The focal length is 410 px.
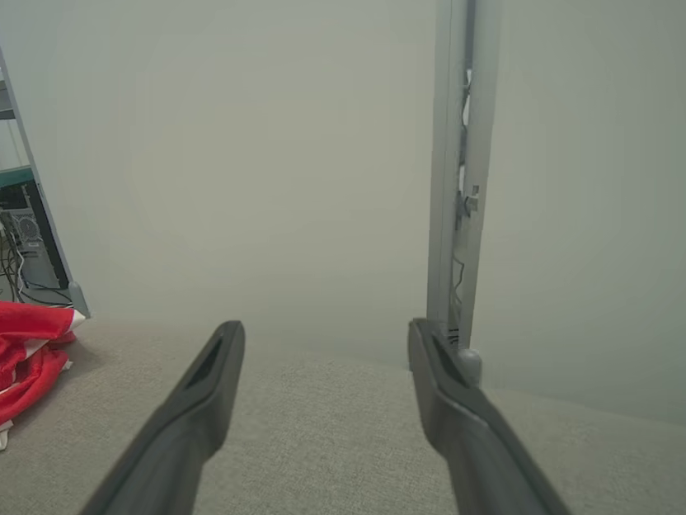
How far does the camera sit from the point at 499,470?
2.56 inches

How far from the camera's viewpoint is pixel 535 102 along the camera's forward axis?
0.520 metres

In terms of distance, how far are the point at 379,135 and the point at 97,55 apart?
0.577m

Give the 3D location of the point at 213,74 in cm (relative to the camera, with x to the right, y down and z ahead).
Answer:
(-21.4, -29.8, 67.9)

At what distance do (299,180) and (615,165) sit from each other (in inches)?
16.91

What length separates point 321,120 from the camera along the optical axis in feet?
2.063

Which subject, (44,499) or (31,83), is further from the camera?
(31,83)

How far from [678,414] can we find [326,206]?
576mm

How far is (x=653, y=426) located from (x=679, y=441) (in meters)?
0.021

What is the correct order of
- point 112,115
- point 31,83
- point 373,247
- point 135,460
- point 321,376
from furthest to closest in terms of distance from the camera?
point 31,83 > point 112,115 > point 373,247 > point 321,376 > point 135,460

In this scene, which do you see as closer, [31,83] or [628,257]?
[628,257]

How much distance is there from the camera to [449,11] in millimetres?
526

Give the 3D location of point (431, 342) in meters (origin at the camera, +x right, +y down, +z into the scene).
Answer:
(0.021, 0.020, 0.095)

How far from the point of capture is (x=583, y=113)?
0.502 m

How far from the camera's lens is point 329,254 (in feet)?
2.277

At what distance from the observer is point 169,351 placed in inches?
17.47

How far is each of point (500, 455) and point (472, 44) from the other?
0.570 meters

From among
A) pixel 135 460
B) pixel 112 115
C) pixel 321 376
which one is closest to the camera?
pixel 135 460

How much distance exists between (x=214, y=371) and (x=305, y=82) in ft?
1.996

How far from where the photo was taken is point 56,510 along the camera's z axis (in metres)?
0.236

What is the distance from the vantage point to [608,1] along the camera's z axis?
1.520ft

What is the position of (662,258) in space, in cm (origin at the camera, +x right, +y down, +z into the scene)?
(38.5, 0.2, 50.4)

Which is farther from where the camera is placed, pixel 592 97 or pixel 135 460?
pixel 592 97
